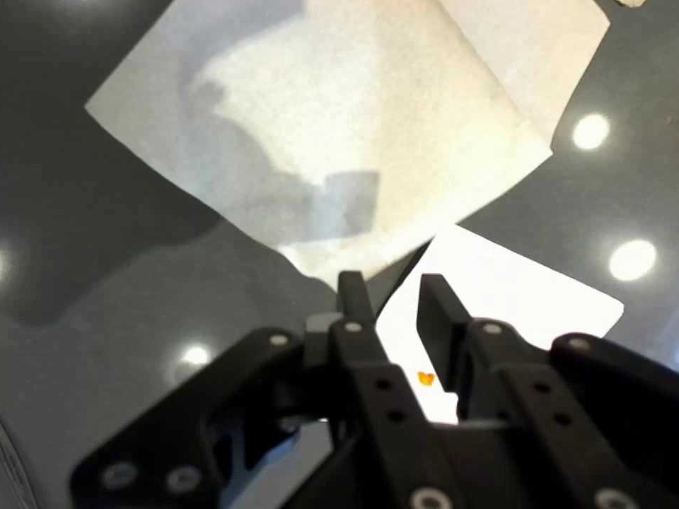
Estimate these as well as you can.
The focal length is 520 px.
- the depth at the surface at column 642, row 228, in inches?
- 13.2 in
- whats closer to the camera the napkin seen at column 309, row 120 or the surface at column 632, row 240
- the napkin seen at column 309, row 120
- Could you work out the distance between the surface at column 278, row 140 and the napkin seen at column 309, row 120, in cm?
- 1.9 cm
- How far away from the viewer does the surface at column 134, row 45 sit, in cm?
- 24.5 cm
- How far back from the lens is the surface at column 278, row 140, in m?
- 0.274 m
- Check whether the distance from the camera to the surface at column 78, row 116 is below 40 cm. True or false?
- true
